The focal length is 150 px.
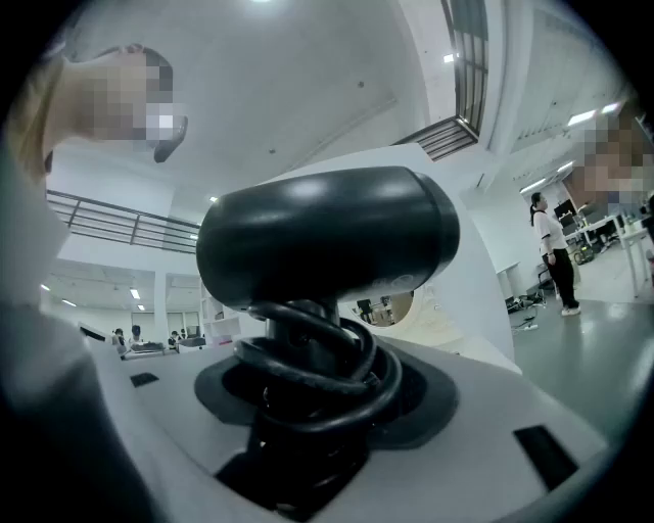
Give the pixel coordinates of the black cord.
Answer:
[328,383]

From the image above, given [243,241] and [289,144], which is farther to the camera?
[289,144]

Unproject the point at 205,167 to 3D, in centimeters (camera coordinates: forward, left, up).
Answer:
(353.8, 359.5, 281.2)

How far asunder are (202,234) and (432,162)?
1.290 meters

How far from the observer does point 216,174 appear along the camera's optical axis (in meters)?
3.889

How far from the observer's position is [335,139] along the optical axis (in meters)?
4.127

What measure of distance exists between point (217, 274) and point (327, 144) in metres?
5.496

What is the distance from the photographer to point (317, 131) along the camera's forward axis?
377.6cm

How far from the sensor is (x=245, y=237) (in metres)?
0.070

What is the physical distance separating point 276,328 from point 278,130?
5198 millimetres

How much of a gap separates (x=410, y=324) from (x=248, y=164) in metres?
5.553

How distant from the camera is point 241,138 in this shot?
3.337 meters

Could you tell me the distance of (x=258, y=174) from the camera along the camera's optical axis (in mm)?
4507

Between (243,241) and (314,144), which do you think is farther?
(314,144)

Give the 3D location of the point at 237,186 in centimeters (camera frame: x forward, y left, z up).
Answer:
(459.1, 301.1, 253.8)

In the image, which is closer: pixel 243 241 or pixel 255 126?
pixel 243 241

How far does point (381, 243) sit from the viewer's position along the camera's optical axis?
2.78 inches

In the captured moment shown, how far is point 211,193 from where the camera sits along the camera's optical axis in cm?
433.4
